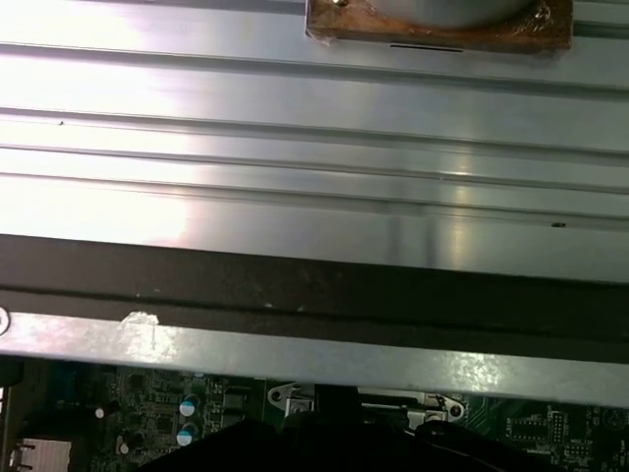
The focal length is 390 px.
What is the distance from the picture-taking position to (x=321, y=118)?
0.239 m

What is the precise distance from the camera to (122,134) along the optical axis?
241 millimetres

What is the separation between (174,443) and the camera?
203 millimetres

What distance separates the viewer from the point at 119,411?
20.4 centimetres

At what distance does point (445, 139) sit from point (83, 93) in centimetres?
22.6

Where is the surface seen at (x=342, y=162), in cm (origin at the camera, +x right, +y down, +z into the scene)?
(1.8, -4.8, 24.0)

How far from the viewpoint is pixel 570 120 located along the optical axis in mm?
238

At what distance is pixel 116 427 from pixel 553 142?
30.0cm

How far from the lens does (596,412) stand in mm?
203

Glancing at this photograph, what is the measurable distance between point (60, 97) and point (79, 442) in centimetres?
19.8

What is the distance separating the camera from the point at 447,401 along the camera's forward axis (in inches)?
7.97

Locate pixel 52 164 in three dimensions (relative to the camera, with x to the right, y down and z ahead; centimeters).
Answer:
(-16.2, -4.7, 24.0)

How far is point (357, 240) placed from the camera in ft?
0.790

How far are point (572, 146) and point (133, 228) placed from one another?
276mm

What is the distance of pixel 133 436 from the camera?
0.201 metres

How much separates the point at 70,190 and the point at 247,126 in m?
0.117

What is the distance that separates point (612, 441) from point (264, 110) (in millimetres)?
265

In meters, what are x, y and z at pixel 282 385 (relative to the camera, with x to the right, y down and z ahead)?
(-0.016, 0.077, 0.205)
